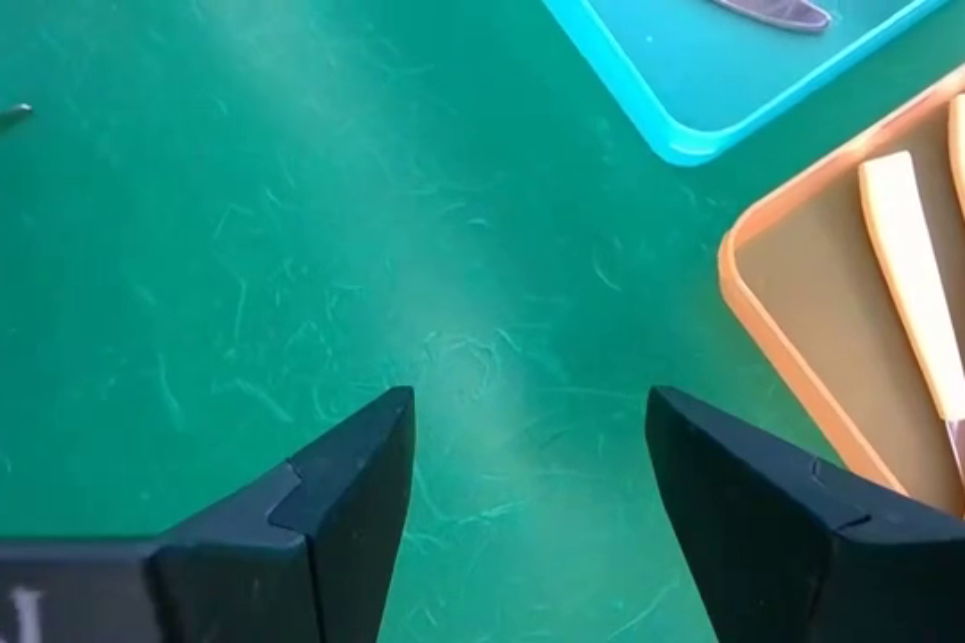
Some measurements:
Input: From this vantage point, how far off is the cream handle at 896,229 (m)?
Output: Around 0.241 metres.
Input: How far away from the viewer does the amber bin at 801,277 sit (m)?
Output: Around 0.255 metres.
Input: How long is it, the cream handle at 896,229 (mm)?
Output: Around 111 millimetres.
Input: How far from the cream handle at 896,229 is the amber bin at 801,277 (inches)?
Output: Around 1.6 inches.
